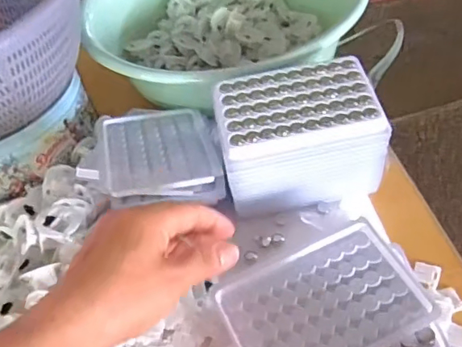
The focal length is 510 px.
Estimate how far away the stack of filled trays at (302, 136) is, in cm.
43.9
